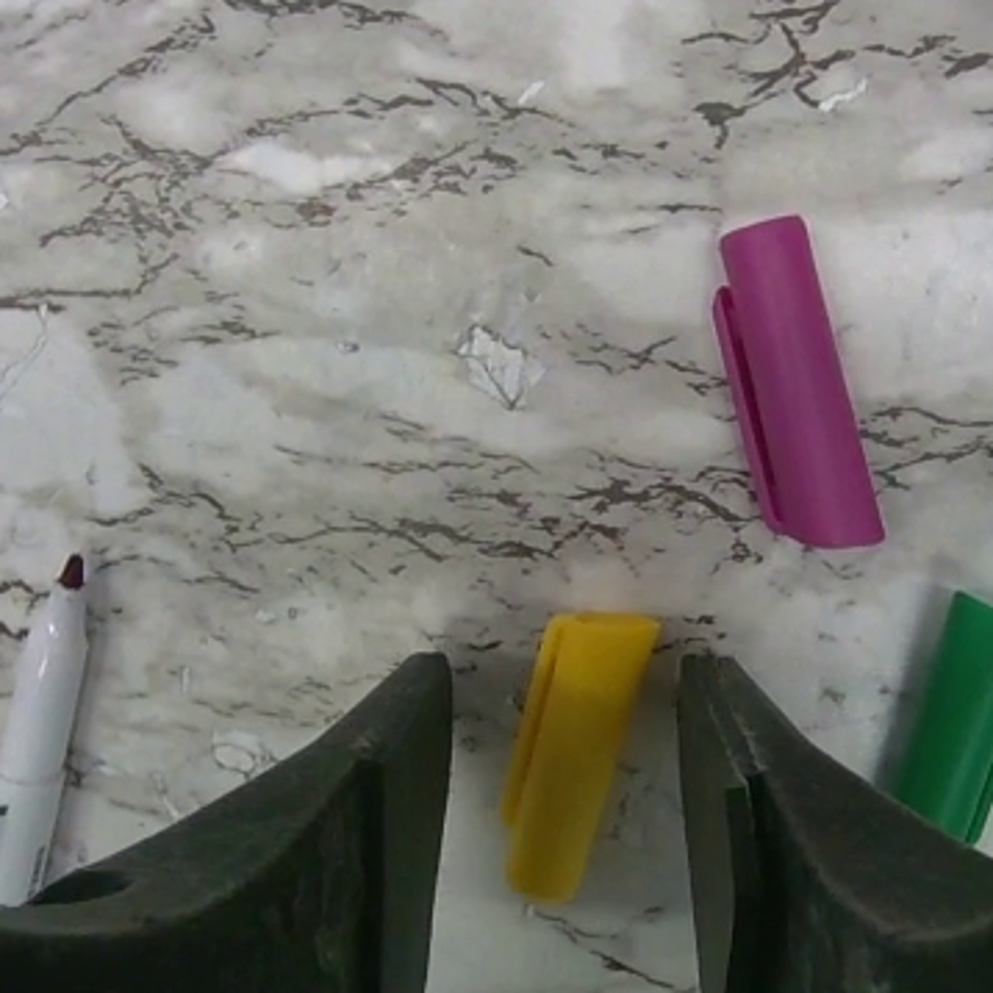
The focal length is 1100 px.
### If you number the objects in this photo along a horizontal line so that the magenta cap @ (791, 400) gets a smaller number than the yellow cap @ (594, 655), do you start counting from the right or left?
right

### After img = np.flipud(img), which side of the magenta cap @ (791, 400) is the yellow cap @ (594, 655) on, right or left?
left

### If pixel rows were numbered from the bottom of the photo upward, which of the magenta cap @ (791, 400) or the green cap @ (988, 655) would sit on a higher-numbered row?
the magenta cap

### To drag the green cap @ (988, 655) toward the middle of the image, which side of it do you hold, right or left?
left

